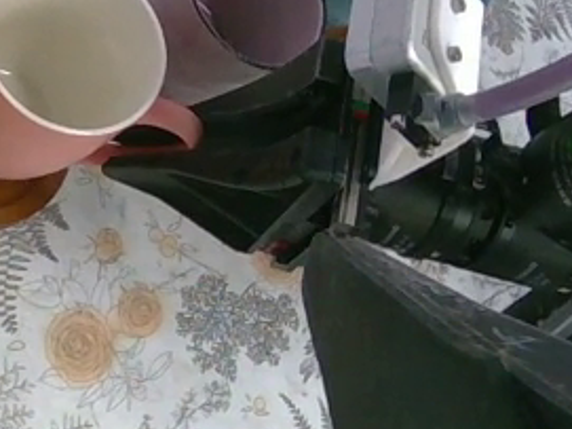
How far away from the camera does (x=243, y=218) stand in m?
0.415

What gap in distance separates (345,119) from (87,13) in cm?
12.6

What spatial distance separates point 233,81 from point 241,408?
18.4 centimetres

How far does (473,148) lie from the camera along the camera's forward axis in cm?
39.0

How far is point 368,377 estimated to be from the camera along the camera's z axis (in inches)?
5.12

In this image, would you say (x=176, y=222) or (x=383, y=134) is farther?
(x=176, y=222)

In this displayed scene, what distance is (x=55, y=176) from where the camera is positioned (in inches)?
18.22

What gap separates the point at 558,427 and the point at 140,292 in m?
0.424

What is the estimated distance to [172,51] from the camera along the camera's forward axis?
1.536 feet

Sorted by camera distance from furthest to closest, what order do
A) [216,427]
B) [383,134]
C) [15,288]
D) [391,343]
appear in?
[216,427] → [15,288] → [383,134] → [391,343]

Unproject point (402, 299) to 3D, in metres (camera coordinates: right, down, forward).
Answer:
(0.014, 0.010, 0.120)

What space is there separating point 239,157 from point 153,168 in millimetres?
44

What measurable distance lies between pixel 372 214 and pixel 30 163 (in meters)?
0.147

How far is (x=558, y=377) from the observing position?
0.097 metres

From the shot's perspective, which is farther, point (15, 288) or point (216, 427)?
point (216, 427)

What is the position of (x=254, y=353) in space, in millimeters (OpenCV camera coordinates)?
(-20, 79, 538)

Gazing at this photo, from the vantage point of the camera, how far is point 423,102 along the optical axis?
314 millimetres

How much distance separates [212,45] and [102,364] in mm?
174

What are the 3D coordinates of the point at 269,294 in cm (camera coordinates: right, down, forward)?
(-1.2, 4.7, 55.5)

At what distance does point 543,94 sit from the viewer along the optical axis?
0.318 m

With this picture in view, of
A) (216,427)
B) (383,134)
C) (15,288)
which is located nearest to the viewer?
(383,134)

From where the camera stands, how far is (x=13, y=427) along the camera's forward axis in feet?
1.427

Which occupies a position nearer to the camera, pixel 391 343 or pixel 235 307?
pixel 391 343
